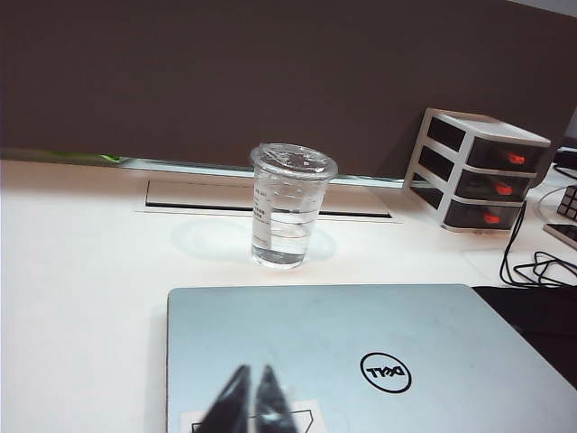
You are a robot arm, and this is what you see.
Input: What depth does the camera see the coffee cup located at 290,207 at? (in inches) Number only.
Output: 16.6
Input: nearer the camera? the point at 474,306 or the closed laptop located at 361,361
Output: closed laptop located at 361,361
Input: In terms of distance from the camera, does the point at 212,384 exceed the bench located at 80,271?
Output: No
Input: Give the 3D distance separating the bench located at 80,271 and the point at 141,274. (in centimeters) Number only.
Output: 5.4
